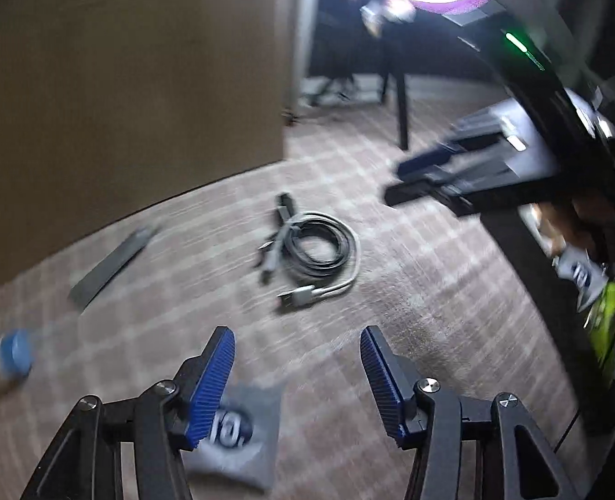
Pixel column 218, row 133 appears at a camera distance of 228 mm.
Pixel column 164, row 233 appears at a camera distance of 229 mm.
Pixel column 303, row 405 appears at a camera distance of 169 mm.
Pixel column 135, row 302 appears at a camera distance of 191 mm.
